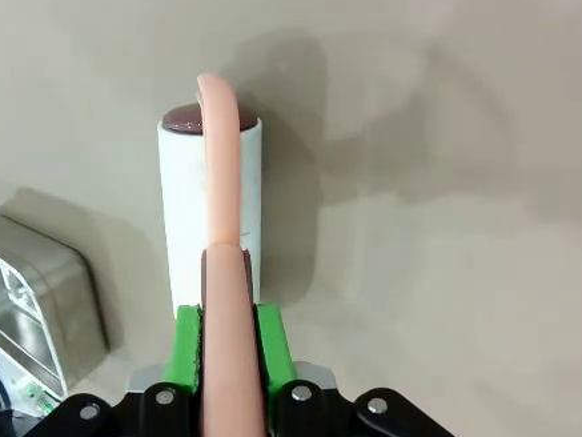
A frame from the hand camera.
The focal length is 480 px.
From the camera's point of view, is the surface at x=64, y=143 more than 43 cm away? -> no
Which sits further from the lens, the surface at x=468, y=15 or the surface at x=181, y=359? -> the surface at x=468, y=15
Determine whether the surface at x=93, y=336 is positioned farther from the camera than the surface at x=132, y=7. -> yes
